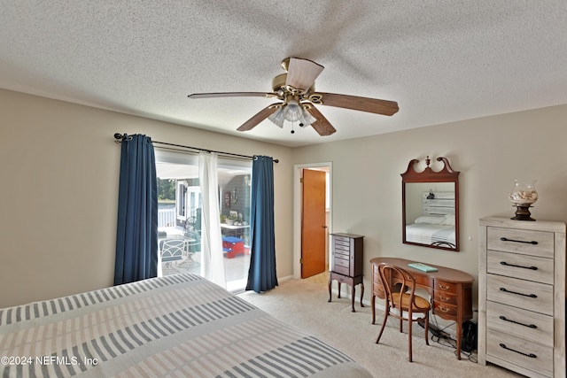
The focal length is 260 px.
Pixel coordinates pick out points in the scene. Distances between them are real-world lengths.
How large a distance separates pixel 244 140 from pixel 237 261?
1927 millimetres

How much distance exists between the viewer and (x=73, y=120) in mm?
2514

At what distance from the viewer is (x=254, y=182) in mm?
4086

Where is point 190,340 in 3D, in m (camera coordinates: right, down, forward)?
(-0.52, 0.84, 1.43)

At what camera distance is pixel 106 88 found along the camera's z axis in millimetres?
2188

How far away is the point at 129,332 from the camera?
1.50 m

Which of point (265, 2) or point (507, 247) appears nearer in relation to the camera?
point (265, 2)

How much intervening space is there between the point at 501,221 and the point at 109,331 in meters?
3.16

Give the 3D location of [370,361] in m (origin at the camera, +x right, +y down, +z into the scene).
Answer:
(0.82, 1.62, 2.42)

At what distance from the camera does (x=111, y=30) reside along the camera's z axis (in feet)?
4.65

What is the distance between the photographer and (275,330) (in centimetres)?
154

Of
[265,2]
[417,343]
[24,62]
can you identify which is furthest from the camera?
[417,343]

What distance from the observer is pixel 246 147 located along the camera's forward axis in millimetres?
4082

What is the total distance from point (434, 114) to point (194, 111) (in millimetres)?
2558

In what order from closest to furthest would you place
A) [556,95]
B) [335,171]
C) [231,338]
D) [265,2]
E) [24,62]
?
[265,2] < [231,338] < [24,62] < [556,95] < [335,171]

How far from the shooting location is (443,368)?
2344 mm

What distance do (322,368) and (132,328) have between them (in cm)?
113

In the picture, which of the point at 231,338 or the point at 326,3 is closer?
the point at 326,3

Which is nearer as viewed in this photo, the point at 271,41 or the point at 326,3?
the point at 326,3

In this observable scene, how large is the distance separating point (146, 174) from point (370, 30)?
2591 mm

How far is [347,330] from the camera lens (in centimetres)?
297

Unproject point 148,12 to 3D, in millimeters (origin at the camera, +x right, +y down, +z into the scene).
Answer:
(-668, -872, 1280)

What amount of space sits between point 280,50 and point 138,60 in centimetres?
96
